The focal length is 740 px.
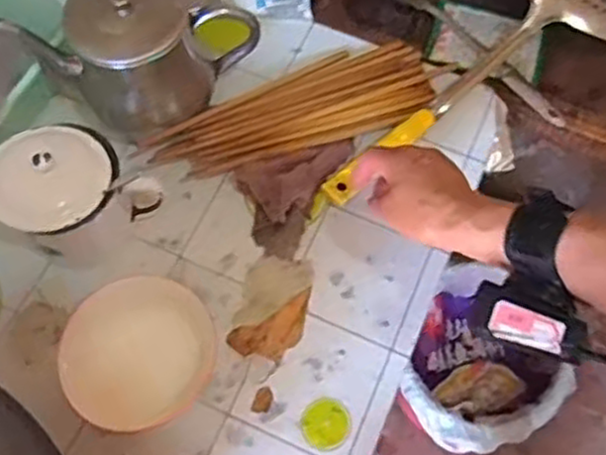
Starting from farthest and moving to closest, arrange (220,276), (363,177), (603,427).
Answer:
(603,427), (220,276), (363,177)

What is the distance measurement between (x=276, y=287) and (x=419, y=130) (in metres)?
0.192

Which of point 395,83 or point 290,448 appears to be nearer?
point 290,448

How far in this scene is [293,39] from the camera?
749 mm

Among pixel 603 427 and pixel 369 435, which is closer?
pixel 369 435

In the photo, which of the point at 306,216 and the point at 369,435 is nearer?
the point at 369,435

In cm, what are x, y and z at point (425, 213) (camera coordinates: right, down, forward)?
(8.4, -1.0, 50.5)

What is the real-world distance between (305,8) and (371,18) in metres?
0.092

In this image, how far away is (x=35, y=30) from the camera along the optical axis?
2.153 ft

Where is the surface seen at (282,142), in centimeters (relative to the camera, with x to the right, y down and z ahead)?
(-1.8, -8.0, 68.0)

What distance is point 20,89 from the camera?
0.645m

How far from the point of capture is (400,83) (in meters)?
0.713

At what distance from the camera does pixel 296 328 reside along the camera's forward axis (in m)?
0.637

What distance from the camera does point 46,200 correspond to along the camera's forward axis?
0.594 m

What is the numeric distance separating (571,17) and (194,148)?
0.397 m

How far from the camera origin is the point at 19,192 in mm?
583

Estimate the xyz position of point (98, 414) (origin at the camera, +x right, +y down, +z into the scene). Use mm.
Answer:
(-156, 142, 591)

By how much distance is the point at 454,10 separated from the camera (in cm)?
78.9

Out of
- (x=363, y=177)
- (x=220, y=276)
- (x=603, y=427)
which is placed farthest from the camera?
(x=603, y=427)

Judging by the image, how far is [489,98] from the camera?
72.2 centimetres

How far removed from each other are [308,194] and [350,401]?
0.179 meters

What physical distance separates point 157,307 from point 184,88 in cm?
20.9

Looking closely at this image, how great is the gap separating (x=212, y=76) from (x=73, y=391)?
29.8cm
